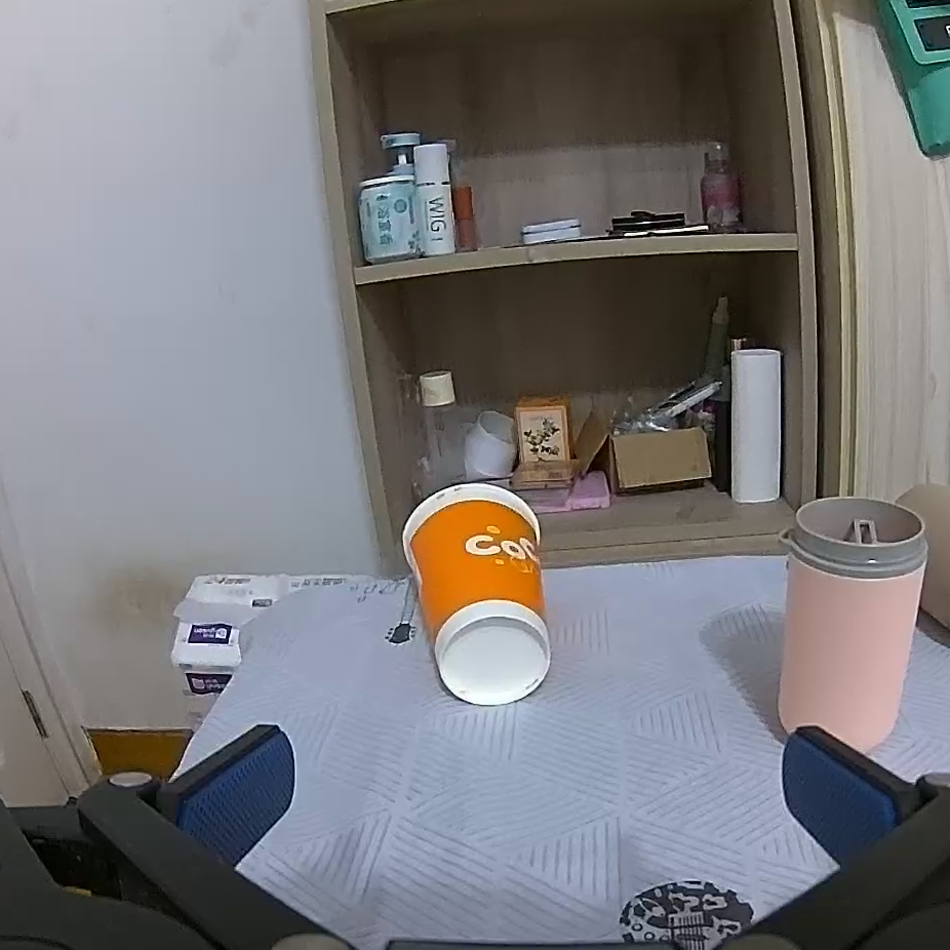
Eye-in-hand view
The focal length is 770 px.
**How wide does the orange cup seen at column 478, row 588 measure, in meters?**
My estimate is 0.071 meters.

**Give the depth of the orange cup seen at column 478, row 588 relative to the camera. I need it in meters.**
Close to 0.403 meters.

